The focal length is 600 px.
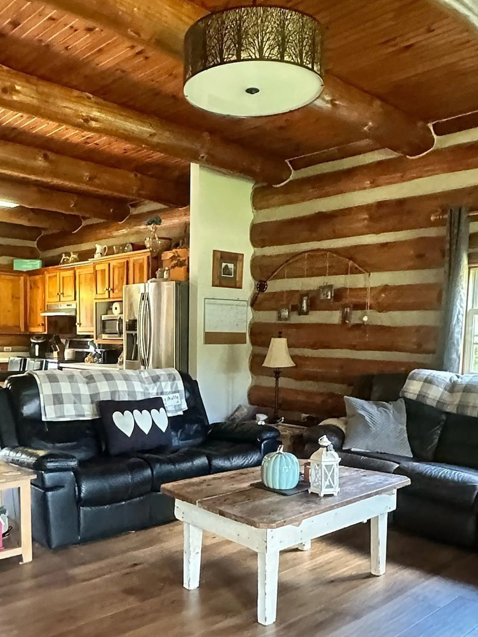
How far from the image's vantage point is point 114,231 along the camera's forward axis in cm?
786

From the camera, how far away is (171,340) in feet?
18.9

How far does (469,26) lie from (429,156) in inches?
78.2

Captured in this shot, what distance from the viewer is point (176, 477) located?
12.6ft

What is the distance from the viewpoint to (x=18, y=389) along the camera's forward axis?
13.0 ft

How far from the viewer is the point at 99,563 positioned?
3144 millimetres

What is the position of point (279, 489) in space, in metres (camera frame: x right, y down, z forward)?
(0.20, 0.86, 2.92)

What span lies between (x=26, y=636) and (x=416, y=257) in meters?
4.03

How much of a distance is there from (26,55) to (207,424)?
9.26ft

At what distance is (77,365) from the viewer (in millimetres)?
7658

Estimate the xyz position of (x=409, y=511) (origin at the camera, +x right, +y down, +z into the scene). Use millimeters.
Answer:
(1087, 1243, 3779)

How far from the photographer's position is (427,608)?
2.77m

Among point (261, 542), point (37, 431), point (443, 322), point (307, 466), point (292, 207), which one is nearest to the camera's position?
point (261, 542)

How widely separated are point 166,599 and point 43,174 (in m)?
4.32

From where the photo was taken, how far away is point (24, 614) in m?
2.51

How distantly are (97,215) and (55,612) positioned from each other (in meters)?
5.64

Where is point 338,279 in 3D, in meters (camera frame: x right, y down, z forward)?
(0.89, -0.32, 5.57)

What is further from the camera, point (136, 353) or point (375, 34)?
point (136, 353)

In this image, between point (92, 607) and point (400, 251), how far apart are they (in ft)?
12.3

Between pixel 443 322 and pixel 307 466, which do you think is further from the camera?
pixel 443 322

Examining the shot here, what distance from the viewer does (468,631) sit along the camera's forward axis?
2.57 metres

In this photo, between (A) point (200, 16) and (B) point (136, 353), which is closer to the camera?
(A) point (200, 16)

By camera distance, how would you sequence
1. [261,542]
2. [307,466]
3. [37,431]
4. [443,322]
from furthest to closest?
[443,322], [37,431], [307,466], [261,542]
